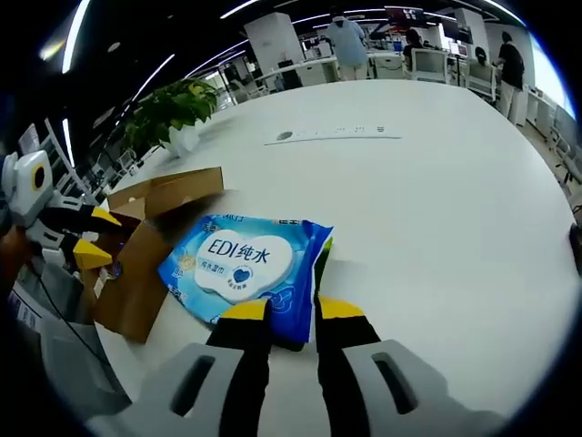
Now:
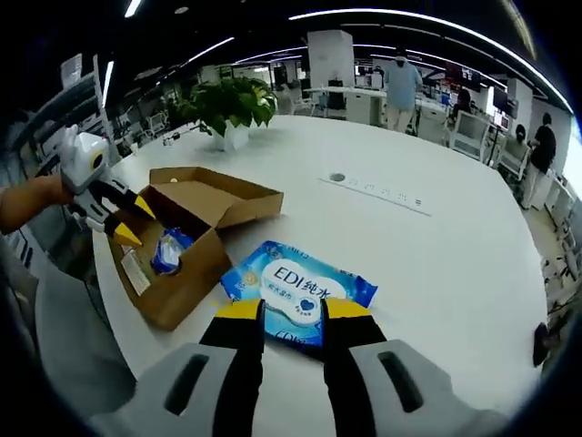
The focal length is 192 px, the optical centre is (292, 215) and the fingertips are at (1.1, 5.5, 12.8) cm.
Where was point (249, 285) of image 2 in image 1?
[187, 270]
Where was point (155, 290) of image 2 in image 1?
[106, 300]
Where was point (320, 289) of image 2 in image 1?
[257, 252]
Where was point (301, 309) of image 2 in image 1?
[234, 283]
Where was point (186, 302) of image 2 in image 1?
[144, 307]
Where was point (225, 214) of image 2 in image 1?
[146, 202]
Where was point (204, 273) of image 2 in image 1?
[151, 272]
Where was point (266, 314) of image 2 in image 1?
[203, 299]
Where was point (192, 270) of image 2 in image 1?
[137, 271]
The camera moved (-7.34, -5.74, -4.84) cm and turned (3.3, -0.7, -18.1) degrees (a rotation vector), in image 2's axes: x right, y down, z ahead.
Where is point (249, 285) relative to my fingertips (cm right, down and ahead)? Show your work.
Same point in image 1: (187, 270)
Lens distortion: too large to triangulate
Estimated depth ≈ 22.7 cm
Right of the camera ≈ -5.4 cm
Down from the camera ≈ 8.9 cm
From the fingertips = (right, down, depth) - fingertips = (-5.4, 8.9, 22.7) - (1.1, 5.5, 12.8) = (-6.5, 3.4, 9.9) cm
Is that point where the fingertips would close? no
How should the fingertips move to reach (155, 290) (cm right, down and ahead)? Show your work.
Same point in image 1: (106, 300)
Lens distortion: too large to triangulate
Estimated depth ≈ 17.3 cm
Right of the camera ≈ -16.2 cm
Down from the camera ≈ 9.0 cm
From the fingertips = (right, down, depth) - fingertips = (-16.2, 9.0, 17.3) - (1.1, 5.5, 12.8) = (-17.3, 3.5, 4.5) cm
Is that point where the fingertips would close? no
